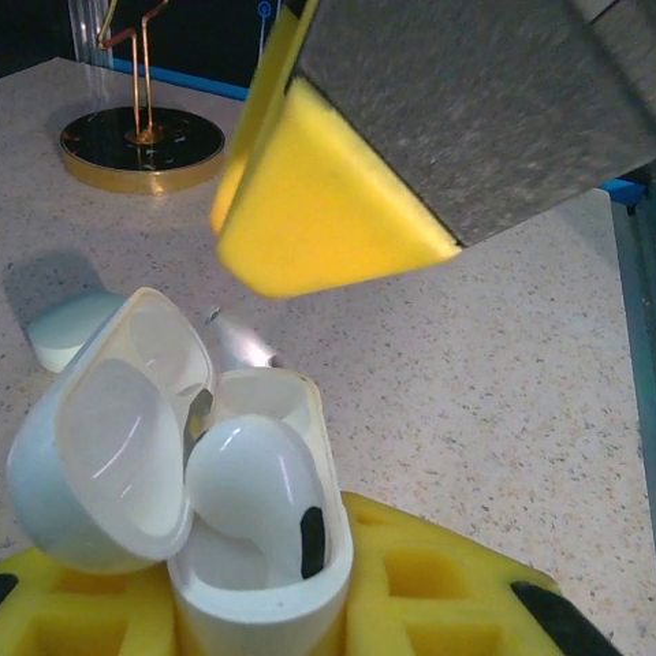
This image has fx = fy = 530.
<question>I need the width of the white wireless earbud at x=256, y=491.</question>
<answer>About 1.4 centimeters.</answer>
<question>How far from the camera would you say the gold stand at x=112, y=153 is?</question>
<answer>About 47.6 centimeters.</answer>
